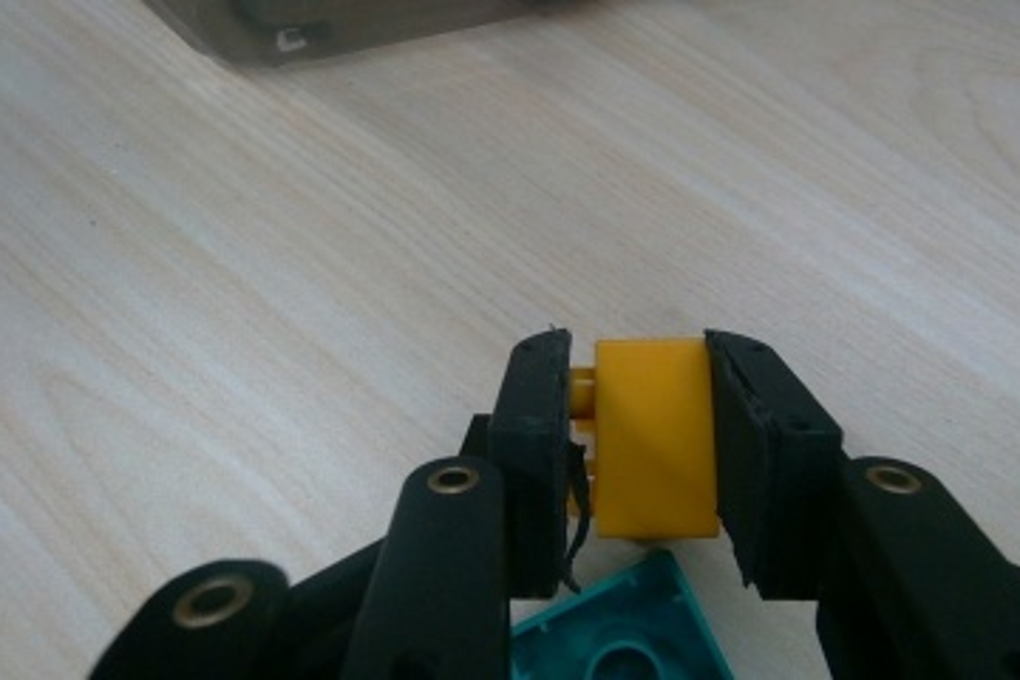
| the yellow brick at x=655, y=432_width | 1.7 centimetres |
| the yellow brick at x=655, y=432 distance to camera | 9.2 centimetres |
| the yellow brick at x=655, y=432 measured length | 3.0 centimetres |
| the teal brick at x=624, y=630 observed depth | 10.0 centimetres |
